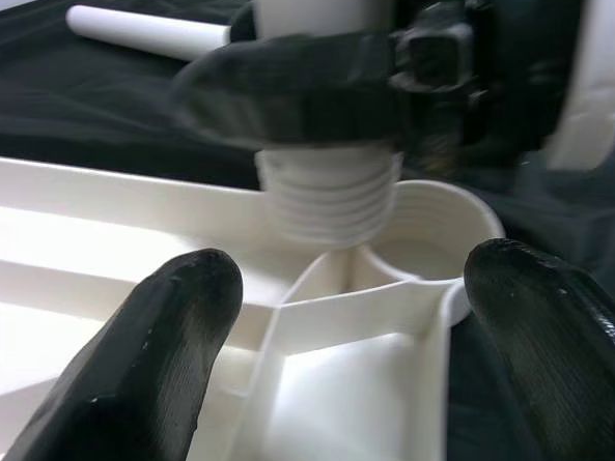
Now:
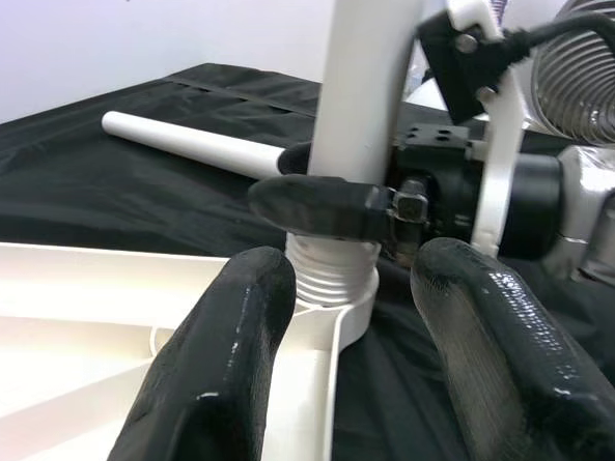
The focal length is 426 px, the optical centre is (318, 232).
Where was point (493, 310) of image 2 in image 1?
on the gripper
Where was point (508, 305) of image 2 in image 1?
on the gripper
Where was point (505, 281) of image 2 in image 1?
on the gripper
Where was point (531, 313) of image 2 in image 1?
on the gripper
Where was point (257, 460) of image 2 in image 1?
on the gripper
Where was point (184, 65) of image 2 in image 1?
out of view
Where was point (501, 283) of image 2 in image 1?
on the gripper
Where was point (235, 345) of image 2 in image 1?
on the gripper
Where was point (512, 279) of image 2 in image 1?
on the gripper
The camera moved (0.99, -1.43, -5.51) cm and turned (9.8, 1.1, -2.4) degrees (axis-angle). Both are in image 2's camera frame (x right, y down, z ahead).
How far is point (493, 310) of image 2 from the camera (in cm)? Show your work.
Same point in image 1: it moves with the camera, so can't triangulate
Depth by eye ≈ 6.6 cm
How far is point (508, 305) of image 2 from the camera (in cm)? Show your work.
Same point in image 1: it moves with the camera, so can't triangulate
Depth by eye ≈ 6.6 cm
